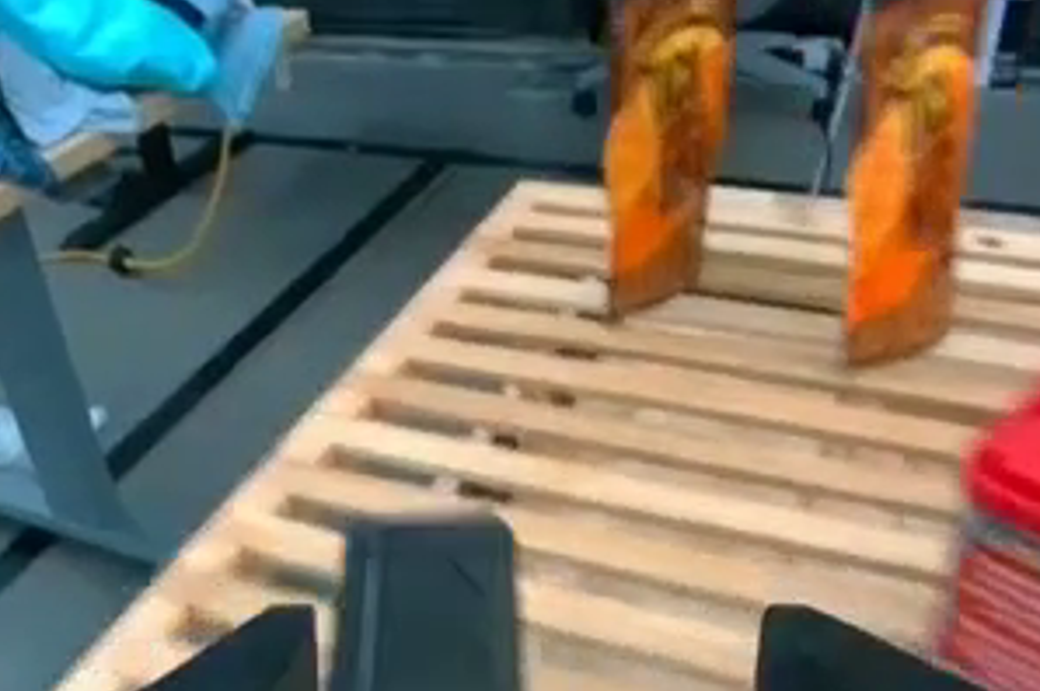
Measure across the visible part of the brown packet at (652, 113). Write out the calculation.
True size ≈ 4.1 cm
Endpoints: (611, 109), (729, 122)
Size in pixels = √((729 - 611)² + (122 - 109)²) = 119 px
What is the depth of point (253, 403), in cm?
220.5
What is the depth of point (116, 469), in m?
2.072
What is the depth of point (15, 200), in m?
1.097
